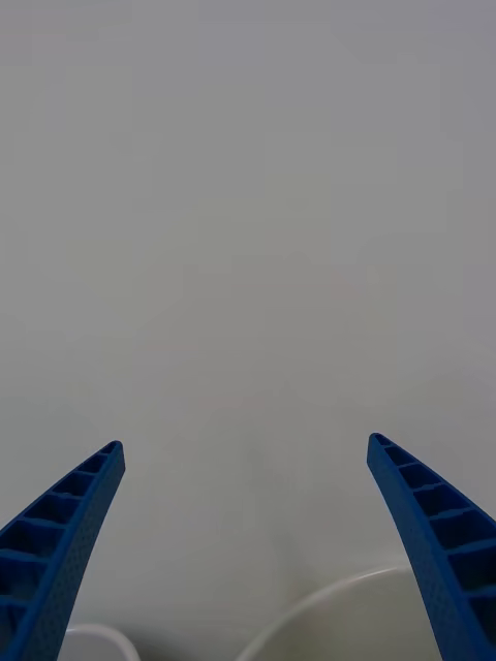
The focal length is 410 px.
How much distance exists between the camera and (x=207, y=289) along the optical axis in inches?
9.57

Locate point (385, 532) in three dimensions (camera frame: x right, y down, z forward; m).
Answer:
(0.077, 0.111, 0.222)

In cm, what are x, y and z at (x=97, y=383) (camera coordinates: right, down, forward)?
(-9.6, 3.4, 26.0)

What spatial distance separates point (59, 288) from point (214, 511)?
0.568 ft

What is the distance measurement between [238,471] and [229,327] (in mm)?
85

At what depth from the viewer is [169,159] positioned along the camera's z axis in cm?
24.8

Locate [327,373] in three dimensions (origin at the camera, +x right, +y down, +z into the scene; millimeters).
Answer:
(45, 24, 228)

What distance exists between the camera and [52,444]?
0.270 metres

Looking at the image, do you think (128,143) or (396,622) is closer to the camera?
(396,622)

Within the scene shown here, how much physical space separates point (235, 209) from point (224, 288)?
47mm

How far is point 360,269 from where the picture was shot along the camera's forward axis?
0.223 m

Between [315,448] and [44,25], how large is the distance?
0.320 meters

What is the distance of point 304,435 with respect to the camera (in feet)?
0.761

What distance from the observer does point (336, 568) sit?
0.231m

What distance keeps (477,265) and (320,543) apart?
176 mm

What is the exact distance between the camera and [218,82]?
0.240 metres

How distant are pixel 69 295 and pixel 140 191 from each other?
82 millimetres

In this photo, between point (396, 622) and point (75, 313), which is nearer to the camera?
point (396, 622)

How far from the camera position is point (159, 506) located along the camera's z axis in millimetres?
252

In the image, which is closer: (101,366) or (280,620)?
(280,620)

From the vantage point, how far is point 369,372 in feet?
0.732
